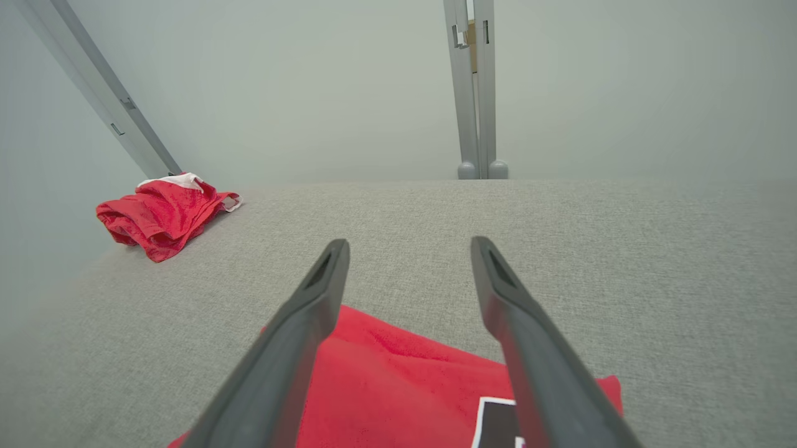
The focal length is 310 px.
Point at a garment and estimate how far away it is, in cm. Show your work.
Pixel: (159, 216)
Opposite edges: (116, 241), (215, 189)
Size in pixels = √((215 − 116)² + (241 − 189)²) = 112 px
True size ≈ 15.8 cm
Distance from the camera = focal length × true size / size in pixels = 310 × 15.8 / 112 = 43.7 cm
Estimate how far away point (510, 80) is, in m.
0.546
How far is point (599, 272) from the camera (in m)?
0.233
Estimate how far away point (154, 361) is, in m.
0.263
